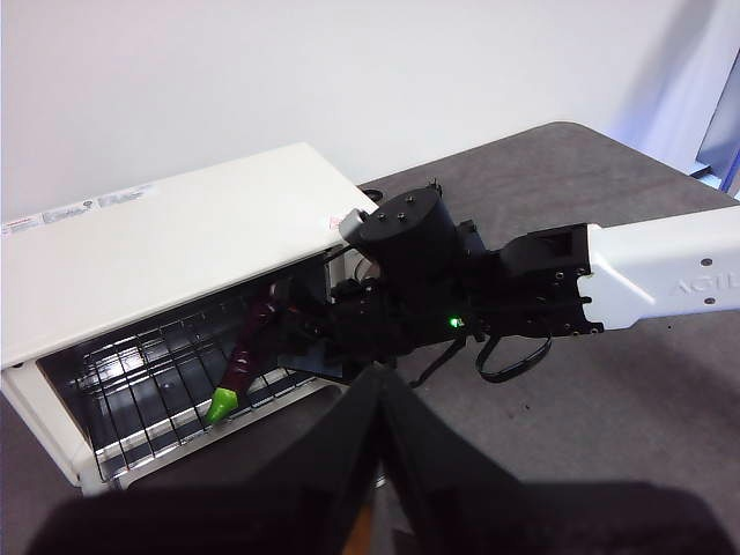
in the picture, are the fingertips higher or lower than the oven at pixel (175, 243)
Lower.

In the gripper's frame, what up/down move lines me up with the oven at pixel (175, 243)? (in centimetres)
7.2cm down.

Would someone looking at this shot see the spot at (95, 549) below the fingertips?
Yes.

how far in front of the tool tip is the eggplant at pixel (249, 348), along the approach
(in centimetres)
35.6cm.

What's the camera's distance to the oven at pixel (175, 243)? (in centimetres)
49.6cm.

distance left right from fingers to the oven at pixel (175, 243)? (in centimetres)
19.3cm left.

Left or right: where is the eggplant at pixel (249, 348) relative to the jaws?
Left.

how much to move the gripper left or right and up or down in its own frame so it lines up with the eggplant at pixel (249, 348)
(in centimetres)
12.9cm left, 17.6cm down.

